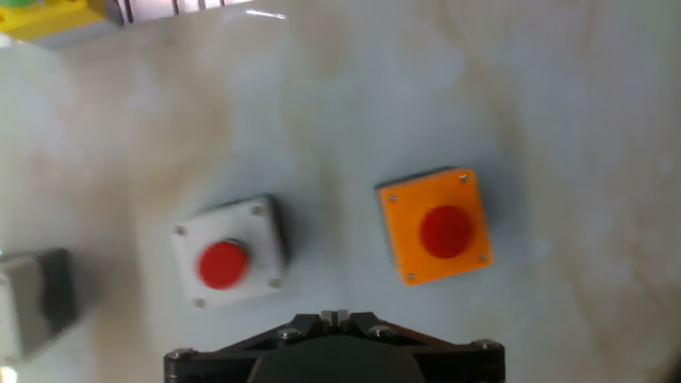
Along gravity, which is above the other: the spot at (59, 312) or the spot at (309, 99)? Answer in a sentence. The spot at (59, 312) is higher.
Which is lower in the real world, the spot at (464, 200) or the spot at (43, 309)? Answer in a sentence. It's the spot at (43, 309).
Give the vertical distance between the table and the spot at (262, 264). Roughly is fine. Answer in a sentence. Its height is 5 cm.
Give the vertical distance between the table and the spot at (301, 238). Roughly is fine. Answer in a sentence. Its height is 0 cm.
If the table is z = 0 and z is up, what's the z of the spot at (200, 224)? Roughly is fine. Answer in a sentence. Its height is 5 cm.
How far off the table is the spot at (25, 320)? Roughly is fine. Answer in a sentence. Its height is 6 cm.
